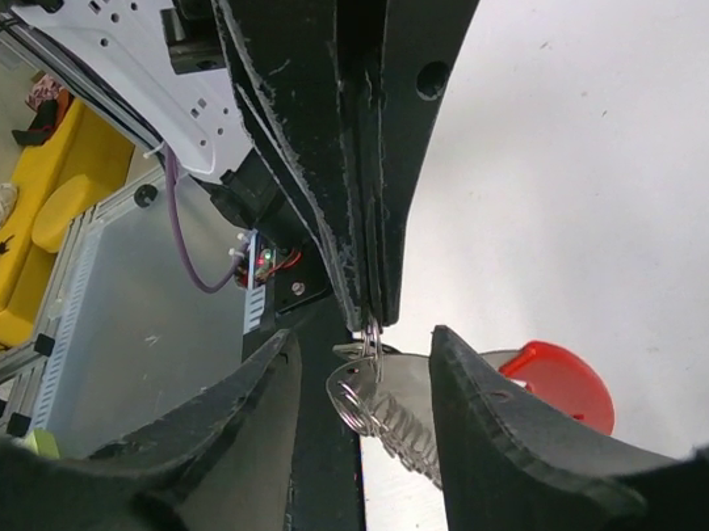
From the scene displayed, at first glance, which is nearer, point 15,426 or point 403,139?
point 403,139

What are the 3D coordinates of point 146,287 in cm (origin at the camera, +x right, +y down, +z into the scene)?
(-28.2, 3.1, 77.6)

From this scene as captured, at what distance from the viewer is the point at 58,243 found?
2291 mm

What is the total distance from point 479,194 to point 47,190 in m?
2.518

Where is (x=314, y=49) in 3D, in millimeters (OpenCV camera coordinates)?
(-8, -42, 111)

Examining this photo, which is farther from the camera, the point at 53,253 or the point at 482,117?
the point at 53,253

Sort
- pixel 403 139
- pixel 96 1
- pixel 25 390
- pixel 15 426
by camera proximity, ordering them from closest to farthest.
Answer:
pixel 403 139 < pixel 96 1 < pixel 15 426 < pixel 25 390

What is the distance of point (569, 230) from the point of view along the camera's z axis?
45.2 centimetres

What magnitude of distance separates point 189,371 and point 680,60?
56.8 cm

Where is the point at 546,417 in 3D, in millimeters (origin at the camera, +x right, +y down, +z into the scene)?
(30, 24, 86)

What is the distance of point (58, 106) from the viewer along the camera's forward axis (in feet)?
9.933

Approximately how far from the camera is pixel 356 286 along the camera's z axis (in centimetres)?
15.7

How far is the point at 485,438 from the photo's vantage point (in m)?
0.081

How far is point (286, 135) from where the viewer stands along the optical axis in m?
0.125

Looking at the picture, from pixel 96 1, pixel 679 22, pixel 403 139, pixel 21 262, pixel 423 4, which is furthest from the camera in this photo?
pixel 21 262

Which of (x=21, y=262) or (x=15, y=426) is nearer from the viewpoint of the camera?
(x=15, y=426)

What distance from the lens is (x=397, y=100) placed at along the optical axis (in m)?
0.125

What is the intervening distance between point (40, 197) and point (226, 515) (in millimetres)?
2808

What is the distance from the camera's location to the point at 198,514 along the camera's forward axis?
0.060 meters

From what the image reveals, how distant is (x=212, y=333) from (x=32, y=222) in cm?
217.9

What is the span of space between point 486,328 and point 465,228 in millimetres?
108

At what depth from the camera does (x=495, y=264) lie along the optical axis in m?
0.474

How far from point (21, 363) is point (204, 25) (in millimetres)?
846
